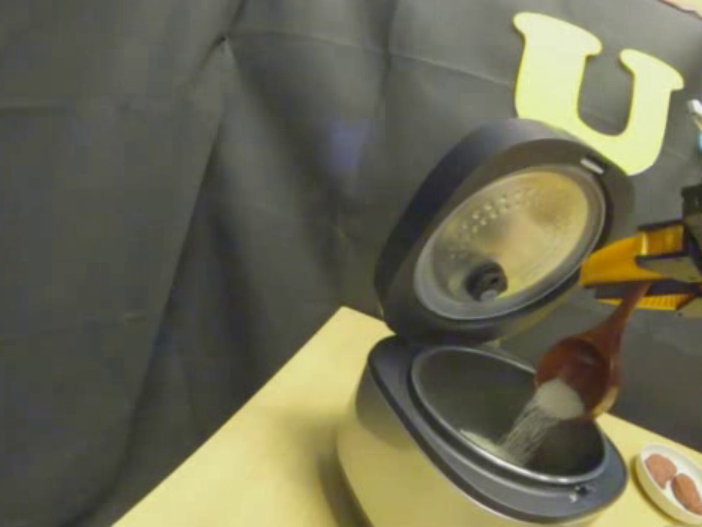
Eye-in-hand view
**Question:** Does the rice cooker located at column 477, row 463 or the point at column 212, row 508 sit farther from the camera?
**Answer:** The point at column 212, row 508, I'd say.

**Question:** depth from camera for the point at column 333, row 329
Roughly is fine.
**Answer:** Approximately 896 millimetres.

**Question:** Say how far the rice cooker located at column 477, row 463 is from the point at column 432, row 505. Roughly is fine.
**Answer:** Roughly 52 millimetres.

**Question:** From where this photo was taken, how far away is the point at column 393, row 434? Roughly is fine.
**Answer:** The depth is 381 millimetres.

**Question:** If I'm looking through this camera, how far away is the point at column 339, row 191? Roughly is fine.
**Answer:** That's 955 millimetres.

